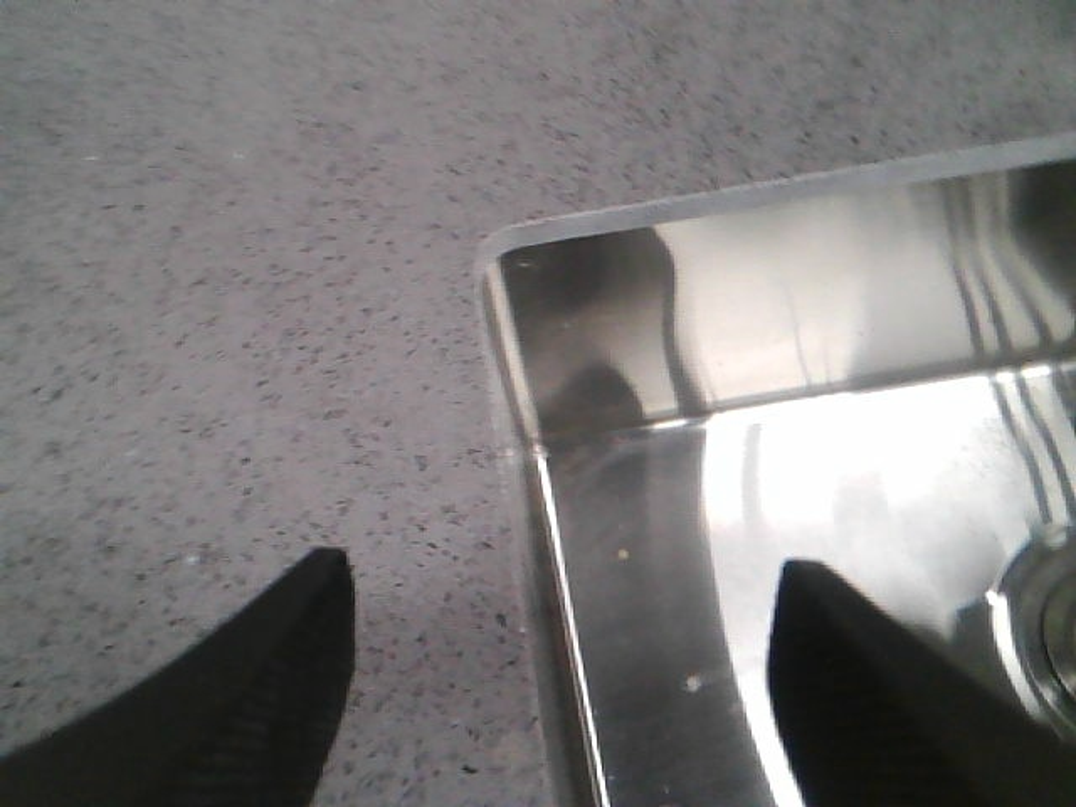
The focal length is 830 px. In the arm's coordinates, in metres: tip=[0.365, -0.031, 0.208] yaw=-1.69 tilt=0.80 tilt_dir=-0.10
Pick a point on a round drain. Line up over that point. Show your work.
Round drain: pixel (1033, 597)
Where the gripper would land: (516, 650)
Gap right in the picture ≈ 0.273 m
Gap up in the picture ≈ 0.044 m
Picture right, in the arm's axes = (cos(yaw), sin(yaw)) = (cos(-1.69), sin(-1.69)) = (-0.119, -0.993)
Picture up, in the arm's axes = (-sin(yaw), cos(yaw)) = (0.993, -0.119)
Move = gap right × picture right + gap up × picture up = 0.273 × (-0.119, -0.993) + 0.044 × (0.993, -0.119) = (0.011, -0.276) m
New position = tip + move = (0.365, -0.031) + (0.011, -0.276) = (0.376, -0.307) m
Length of the move = √(0.011² + (-0.276)²) = 0.276 m
Lined up to begin with (within 0.02 m)? 0.276 ≥ 0.02, so no
